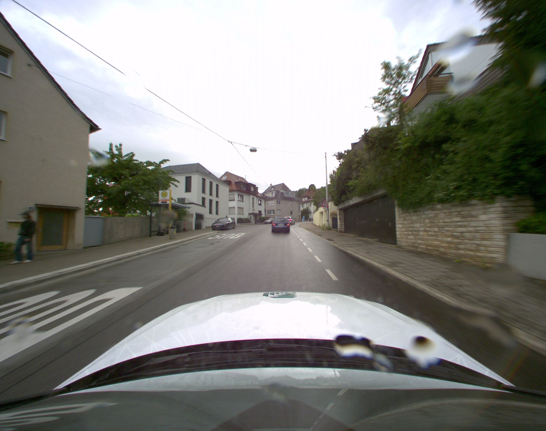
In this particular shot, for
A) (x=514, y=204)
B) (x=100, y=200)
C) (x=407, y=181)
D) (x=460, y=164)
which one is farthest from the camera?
(x=100, y=200)

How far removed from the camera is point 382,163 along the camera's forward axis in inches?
363

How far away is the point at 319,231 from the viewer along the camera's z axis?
1920cm

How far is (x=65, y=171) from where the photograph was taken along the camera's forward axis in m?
10.5

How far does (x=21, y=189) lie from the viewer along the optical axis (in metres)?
9.13

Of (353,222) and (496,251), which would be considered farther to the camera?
(353,222)

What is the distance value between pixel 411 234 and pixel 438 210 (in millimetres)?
1737

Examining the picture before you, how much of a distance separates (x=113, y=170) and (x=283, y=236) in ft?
49.5

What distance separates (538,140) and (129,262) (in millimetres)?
12227

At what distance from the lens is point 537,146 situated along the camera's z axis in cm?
441

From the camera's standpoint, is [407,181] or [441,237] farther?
[407,181]

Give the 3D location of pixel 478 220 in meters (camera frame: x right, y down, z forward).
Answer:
(5.38, 0.15, 5.43)

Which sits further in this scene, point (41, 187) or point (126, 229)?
point (126, 229)

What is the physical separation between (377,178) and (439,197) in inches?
129

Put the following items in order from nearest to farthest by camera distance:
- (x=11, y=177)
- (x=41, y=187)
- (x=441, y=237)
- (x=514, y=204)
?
(x=514, y=204)
(x=441, y=237)
(x=11, y=177)
(x=41, y=187)

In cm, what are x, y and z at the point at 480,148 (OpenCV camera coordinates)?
(533, -169, 535)

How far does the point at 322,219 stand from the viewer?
92.4 feet

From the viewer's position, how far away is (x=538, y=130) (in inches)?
171

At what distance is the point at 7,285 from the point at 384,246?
1184 cm

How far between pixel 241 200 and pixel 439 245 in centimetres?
4391

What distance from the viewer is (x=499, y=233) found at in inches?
195

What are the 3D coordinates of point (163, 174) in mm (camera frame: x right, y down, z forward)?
(-10526, -3677, 18935)

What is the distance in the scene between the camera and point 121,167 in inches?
652
